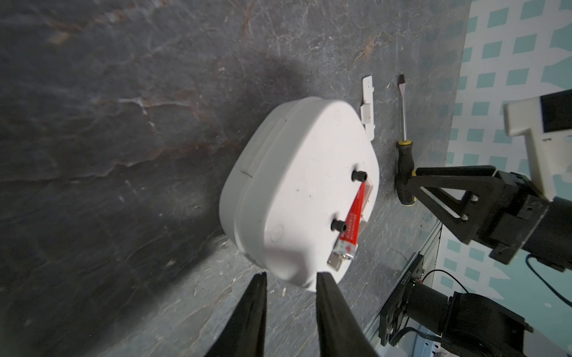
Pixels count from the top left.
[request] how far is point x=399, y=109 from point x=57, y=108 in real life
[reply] 28.0 centimetres
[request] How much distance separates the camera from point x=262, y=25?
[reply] 10.4 centimetres
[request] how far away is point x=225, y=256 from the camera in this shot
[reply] 11.1 centimetres
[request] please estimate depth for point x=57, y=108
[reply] 6.1 centimetres
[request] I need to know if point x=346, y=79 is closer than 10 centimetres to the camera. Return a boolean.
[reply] false
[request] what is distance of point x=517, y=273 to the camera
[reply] 49.8 centimetres
